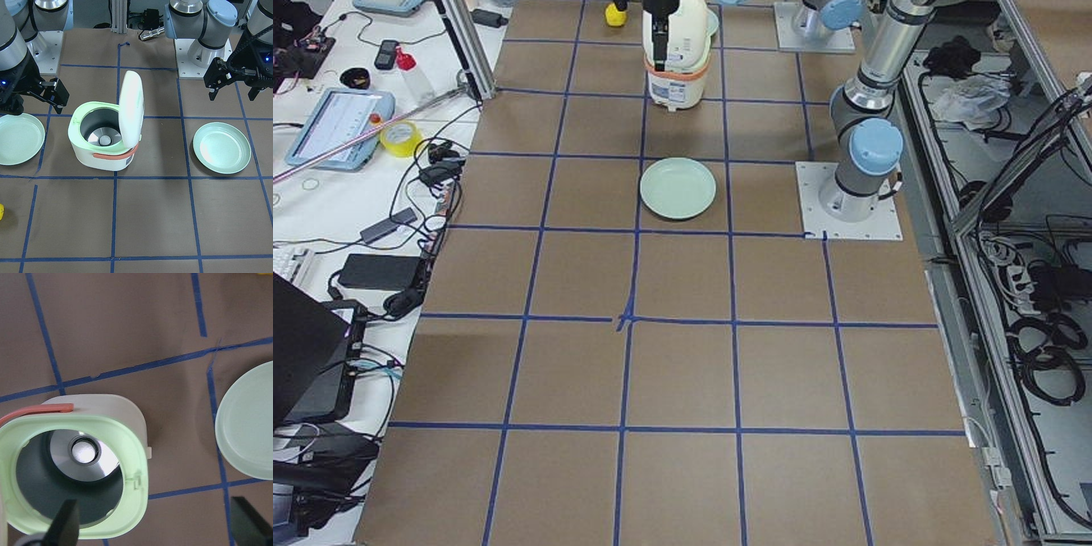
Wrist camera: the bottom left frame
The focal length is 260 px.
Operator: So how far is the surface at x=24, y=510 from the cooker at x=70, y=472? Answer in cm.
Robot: 10.3 centimeters
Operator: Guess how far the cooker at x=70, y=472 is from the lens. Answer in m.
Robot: 0.421 meters
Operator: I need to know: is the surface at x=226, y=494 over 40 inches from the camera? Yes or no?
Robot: No
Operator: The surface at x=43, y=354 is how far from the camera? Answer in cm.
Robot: 42.9 centimeters
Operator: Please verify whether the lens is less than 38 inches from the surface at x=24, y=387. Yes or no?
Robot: Yes
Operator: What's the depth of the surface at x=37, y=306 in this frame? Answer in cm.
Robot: 40.7 centimeters
